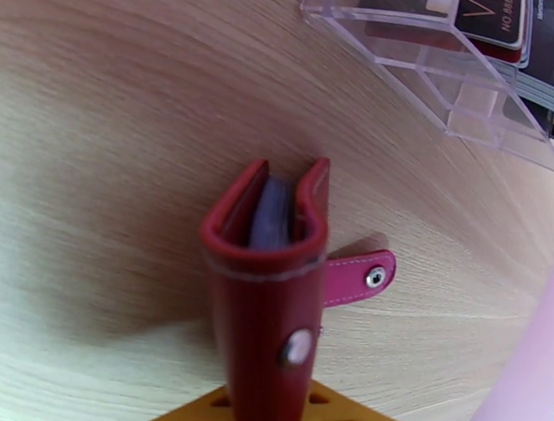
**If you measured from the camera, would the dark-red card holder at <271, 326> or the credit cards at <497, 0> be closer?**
the dark-red card holder

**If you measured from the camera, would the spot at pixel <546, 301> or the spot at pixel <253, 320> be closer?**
the spot at pixel <253, 320>

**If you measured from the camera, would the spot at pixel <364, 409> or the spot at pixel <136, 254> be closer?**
the spot at pixel <364, 409>

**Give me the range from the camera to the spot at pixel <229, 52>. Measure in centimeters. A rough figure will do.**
around 9 centimetres

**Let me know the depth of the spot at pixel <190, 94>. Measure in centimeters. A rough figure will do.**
around 9 centimetres

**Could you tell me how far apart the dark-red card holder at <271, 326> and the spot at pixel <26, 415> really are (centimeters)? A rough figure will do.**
around 12 centimetres

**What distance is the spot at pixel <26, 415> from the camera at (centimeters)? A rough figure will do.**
around 9 centimetres

